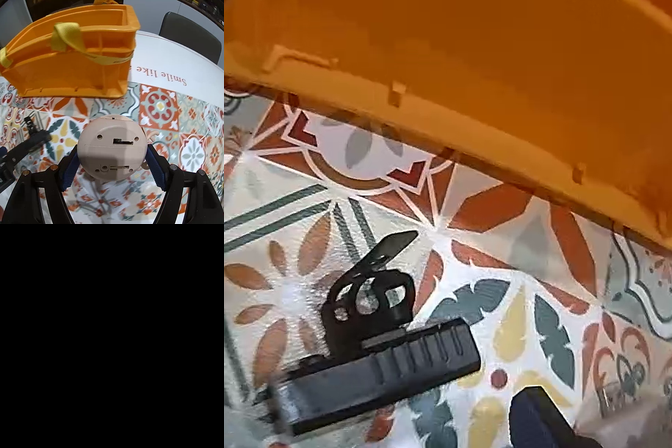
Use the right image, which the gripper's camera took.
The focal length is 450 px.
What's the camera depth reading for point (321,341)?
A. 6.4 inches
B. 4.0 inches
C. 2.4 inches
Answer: A
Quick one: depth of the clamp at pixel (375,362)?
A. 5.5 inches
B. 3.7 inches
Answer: A
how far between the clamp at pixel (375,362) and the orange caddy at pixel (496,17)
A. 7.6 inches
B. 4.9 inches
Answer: B
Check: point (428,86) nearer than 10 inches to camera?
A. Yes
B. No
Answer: A
